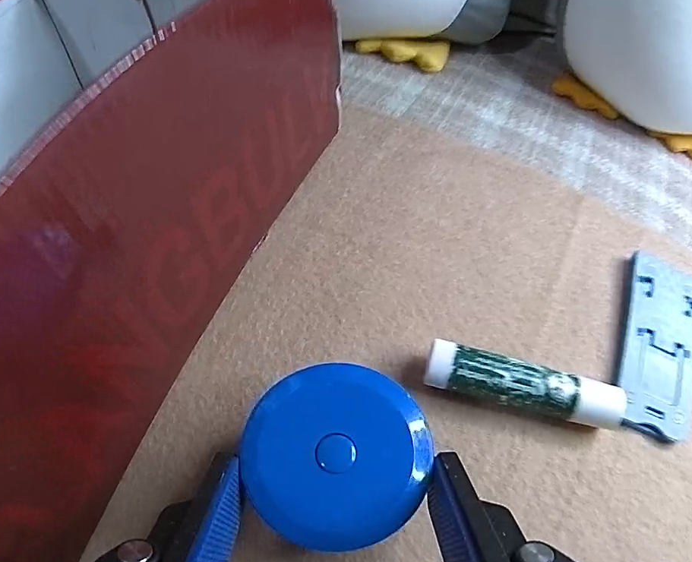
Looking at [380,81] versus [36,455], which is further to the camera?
[380,81]

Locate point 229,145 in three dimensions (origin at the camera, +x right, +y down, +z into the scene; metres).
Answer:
(-0.035, -0.042, 0.137)

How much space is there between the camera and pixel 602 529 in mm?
125

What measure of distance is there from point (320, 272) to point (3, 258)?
4.71 inches

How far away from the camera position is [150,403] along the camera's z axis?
0.473 feet

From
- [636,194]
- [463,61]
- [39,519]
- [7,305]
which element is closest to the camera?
[7,305]

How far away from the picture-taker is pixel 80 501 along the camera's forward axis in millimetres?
116

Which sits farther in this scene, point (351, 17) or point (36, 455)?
point (351, 17)

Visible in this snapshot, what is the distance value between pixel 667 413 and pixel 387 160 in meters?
0.160

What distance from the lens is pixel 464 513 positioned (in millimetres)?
84

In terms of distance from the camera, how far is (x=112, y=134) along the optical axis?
0.091m

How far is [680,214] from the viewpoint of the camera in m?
0.202

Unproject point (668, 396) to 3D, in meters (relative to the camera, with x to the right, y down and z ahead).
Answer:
(0.124, 0.040, 0.144)

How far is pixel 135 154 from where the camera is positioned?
0.100 meters

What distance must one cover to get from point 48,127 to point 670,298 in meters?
0.217

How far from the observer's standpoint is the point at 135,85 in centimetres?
9.1

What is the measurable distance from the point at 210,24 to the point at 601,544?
19.6 cm

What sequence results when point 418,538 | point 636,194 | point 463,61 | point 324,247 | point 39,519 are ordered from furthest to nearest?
point 463,61
point 636,194
point 324,247
point 418,538
point 39,519

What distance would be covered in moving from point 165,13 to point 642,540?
298 mm

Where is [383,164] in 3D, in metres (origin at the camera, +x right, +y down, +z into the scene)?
(0.017, -0.053, 0.210)

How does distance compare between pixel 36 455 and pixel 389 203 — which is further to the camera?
pixel 389 203

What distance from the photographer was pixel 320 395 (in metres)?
0.113

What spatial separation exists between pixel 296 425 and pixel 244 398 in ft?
0.162
